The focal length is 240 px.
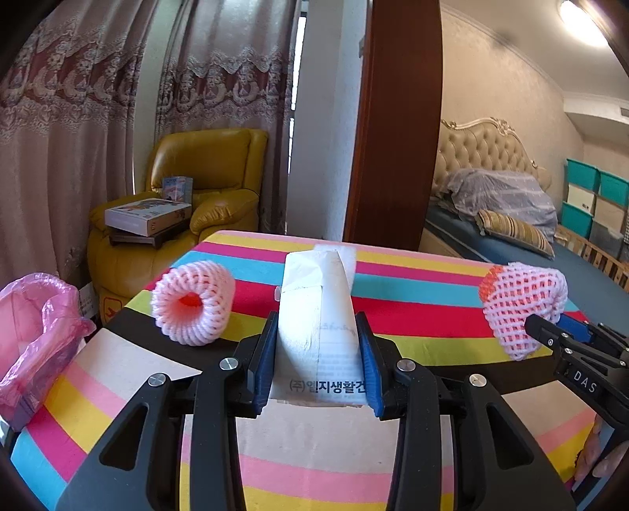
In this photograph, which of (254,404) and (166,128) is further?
(166,128)

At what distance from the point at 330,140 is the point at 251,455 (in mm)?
1556

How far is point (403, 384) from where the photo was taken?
72 millimetres

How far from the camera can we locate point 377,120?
621 millimetres

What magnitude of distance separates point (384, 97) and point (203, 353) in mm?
759

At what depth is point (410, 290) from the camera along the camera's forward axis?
1.067 feet

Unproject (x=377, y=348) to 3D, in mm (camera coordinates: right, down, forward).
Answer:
(24, 36, 91)

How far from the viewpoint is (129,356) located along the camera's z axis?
169 mm

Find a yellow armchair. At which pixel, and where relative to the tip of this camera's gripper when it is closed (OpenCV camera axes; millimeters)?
(212, 189), offset (-633, -461, 1210)

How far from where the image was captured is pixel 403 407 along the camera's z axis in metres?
0.064

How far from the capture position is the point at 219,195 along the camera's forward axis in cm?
105.1

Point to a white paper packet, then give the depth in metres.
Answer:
(317,315), 0.102 metres

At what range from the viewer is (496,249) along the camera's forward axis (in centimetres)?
101.0

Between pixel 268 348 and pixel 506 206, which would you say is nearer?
pixel 268 348

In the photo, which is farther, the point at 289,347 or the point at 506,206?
the point at 506,206

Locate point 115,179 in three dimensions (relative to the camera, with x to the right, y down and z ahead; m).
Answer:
(-1.255, -0.495, 1.061)

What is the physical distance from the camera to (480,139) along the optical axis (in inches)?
63.44

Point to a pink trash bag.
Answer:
[35, 330]

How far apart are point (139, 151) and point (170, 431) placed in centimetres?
183.5

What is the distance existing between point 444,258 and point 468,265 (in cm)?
5.4
